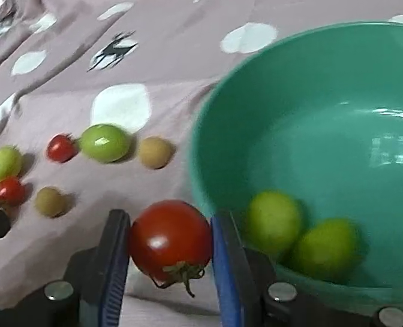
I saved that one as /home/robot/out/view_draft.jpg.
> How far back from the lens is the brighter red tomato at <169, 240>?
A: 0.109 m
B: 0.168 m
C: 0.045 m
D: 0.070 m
A
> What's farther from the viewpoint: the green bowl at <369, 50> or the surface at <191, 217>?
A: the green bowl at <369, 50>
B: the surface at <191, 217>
A
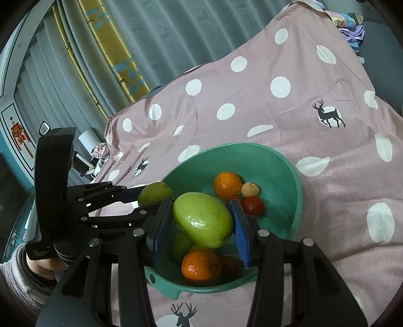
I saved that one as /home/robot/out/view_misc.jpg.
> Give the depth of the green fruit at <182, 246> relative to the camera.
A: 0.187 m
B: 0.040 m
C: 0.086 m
A
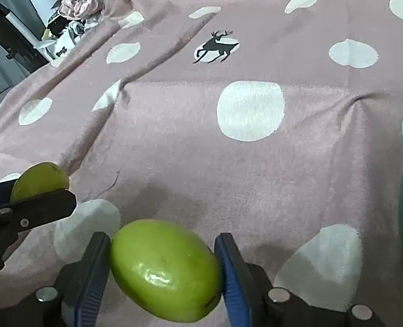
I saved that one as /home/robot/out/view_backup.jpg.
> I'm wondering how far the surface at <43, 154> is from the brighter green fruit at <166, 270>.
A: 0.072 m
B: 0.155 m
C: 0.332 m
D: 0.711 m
C
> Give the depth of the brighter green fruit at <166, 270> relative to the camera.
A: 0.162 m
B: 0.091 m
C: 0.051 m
B
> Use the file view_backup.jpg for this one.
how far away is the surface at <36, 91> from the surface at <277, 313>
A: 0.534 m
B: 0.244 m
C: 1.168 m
A
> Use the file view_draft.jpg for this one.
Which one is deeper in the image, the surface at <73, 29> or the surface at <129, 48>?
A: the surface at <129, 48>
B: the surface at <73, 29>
B
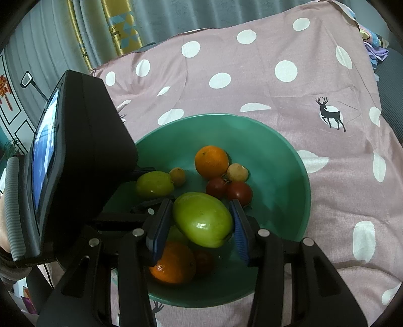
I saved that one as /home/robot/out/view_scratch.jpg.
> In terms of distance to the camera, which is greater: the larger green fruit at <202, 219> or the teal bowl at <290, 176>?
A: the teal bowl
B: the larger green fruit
A
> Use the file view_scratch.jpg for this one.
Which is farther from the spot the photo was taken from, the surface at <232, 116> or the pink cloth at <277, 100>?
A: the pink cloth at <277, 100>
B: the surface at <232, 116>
A
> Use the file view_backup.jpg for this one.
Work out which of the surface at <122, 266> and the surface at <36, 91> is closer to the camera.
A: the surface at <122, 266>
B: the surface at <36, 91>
A
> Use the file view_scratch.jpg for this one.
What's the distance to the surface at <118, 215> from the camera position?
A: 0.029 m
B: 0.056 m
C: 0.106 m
C
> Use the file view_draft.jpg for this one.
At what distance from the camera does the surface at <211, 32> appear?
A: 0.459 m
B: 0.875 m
A
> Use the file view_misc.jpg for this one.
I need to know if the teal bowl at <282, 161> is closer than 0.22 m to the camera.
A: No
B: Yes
B
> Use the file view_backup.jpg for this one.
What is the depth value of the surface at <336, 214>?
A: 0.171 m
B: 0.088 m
A
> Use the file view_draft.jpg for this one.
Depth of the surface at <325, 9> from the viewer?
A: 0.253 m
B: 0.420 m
B
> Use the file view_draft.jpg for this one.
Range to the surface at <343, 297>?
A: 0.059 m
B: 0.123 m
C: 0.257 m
B
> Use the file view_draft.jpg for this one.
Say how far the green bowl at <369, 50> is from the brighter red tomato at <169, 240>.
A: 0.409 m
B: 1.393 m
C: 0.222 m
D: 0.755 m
C
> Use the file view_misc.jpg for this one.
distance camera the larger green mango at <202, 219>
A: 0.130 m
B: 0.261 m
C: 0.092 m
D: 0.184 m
C
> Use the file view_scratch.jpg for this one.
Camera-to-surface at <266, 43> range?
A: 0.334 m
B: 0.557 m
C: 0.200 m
A
